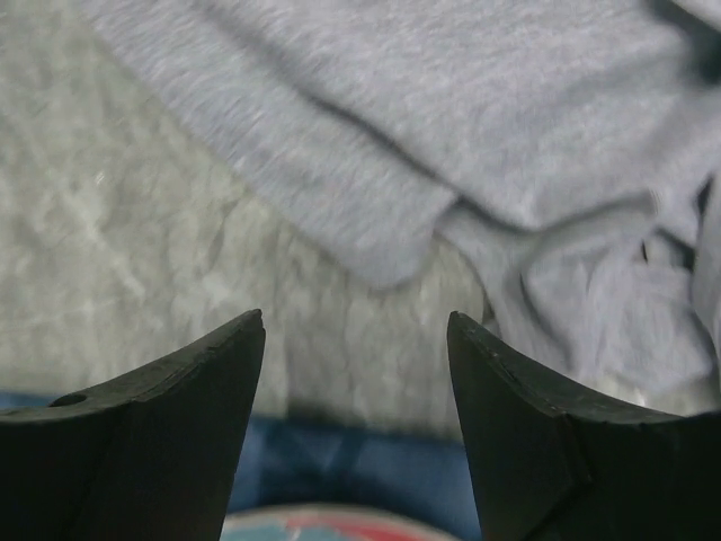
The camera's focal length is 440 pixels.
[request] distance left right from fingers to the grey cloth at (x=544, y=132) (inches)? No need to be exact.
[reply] Estimate: 3in right.
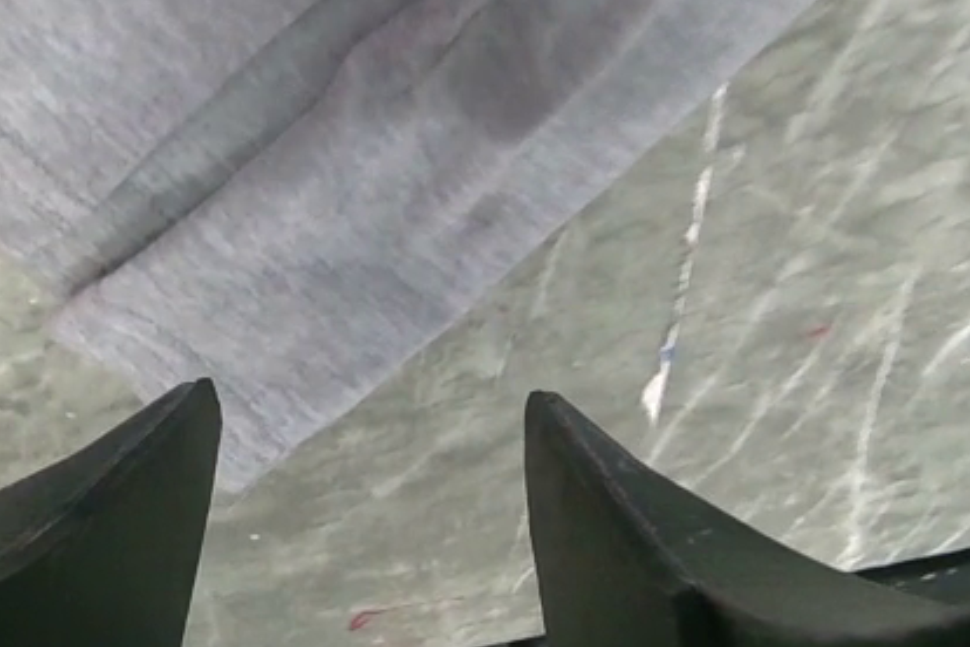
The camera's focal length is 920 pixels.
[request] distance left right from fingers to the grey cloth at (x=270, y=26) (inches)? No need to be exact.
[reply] Estimate: 1in left.
